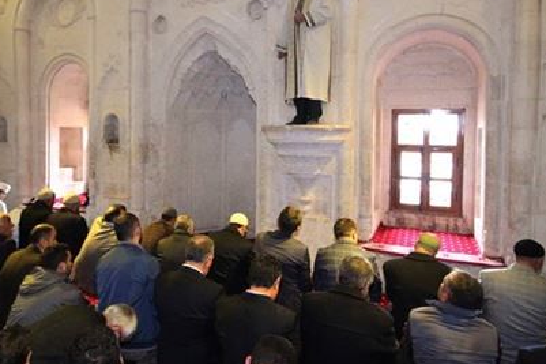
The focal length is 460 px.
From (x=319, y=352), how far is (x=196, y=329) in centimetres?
79

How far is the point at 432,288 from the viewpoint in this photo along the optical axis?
3.59m

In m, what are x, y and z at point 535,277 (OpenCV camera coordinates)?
(1.73, 0.62, 3.44)

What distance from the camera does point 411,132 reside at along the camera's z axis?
24.4 feet

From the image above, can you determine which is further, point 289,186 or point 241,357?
point 289,186

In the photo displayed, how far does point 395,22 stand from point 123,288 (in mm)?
4528

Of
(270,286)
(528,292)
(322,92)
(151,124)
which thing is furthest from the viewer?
(151,124)

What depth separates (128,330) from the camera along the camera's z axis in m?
2.58

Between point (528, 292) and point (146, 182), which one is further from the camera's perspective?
point (146, 182)

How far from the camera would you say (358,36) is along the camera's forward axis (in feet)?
19.6

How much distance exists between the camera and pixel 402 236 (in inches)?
265

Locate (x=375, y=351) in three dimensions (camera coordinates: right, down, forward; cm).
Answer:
(53, 90, 266)

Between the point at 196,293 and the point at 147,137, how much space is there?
16.0ft

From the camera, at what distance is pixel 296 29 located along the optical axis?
5.67 metres

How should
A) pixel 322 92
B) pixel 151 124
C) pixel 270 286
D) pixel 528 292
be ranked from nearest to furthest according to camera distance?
pixel 270 286, pixel 528 292, pixel 322 92, pixel 151 124

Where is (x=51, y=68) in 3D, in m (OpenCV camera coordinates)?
(-4.15, -2.11, 8.09)

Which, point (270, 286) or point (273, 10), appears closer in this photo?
point (270, 286)

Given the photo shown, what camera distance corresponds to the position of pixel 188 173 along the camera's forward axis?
7.98 m

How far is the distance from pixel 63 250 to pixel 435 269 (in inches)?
105

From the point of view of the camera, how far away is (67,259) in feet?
10.2

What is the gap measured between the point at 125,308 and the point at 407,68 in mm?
5945

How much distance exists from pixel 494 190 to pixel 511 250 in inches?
28.1

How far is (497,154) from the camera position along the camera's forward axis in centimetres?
583
